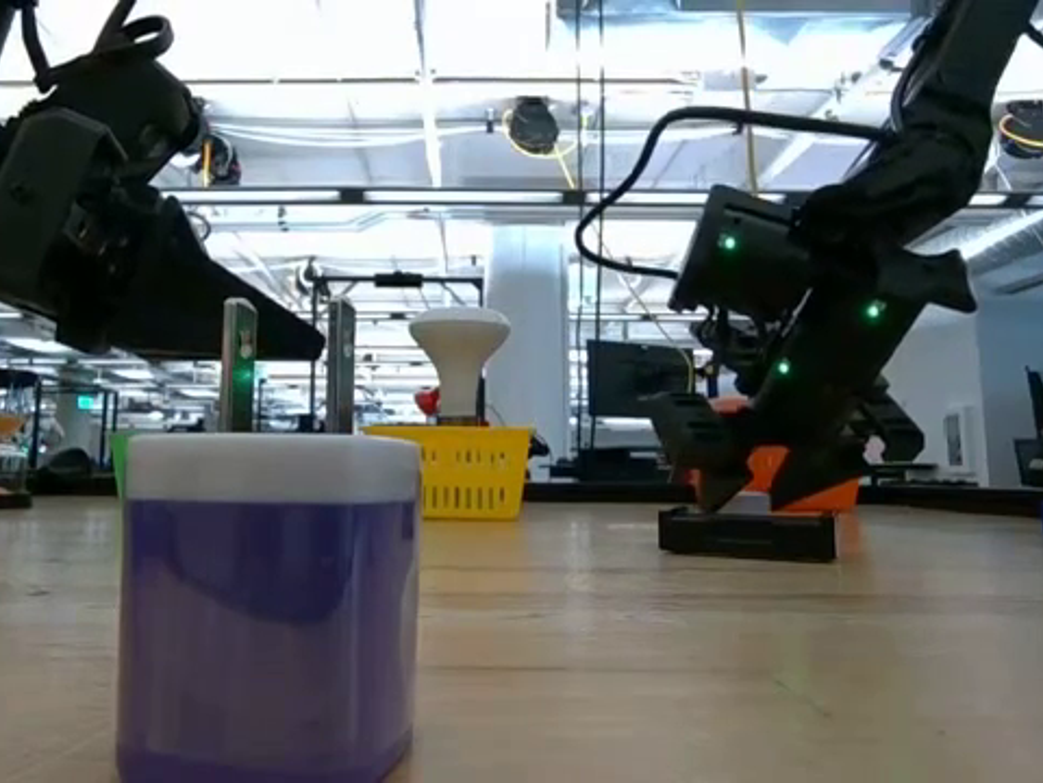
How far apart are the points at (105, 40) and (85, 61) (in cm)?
1.1
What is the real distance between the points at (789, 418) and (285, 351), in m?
0.314
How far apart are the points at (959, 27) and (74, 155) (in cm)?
45.8
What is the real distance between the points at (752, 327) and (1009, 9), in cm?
22.1
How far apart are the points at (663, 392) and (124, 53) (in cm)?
34.4
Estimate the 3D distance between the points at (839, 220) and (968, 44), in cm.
12.7
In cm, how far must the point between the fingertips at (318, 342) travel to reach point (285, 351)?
1.6
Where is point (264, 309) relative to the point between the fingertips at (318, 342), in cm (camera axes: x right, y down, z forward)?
-1.8, -1.2, -1.6
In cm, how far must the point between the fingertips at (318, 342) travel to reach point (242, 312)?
3.4
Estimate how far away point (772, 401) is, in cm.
44.2
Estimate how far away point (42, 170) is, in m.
0.193
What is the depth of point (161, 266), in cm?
26.8
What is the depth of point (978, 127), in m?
0.380
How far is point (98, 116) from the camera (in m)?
0.200
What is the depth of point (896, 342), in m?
0.394
